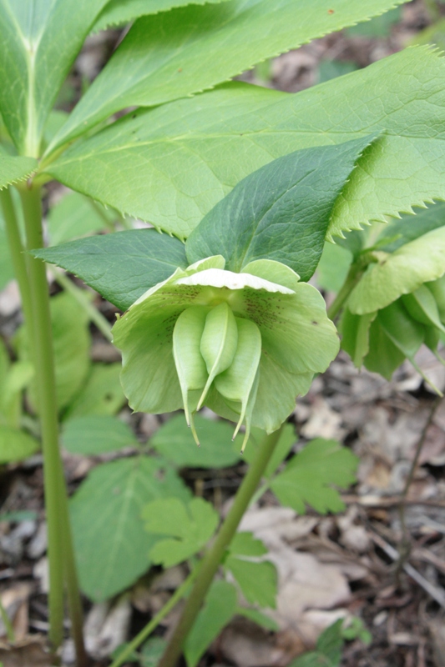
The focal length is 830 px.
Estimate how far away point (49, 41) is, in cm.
27.2
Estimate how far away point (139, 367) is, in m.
0.208
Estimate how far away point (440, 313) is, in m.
0.231
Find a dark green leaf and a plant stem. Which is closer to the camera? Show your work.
Dark green leaf: pixel (278, 210), depth ≈ 20.4 cm
Plant stem: pixel (50, 433), depth ≈ 29.7 cm
Comparison: 20.4 < 29.7
Closer: dark green leaf
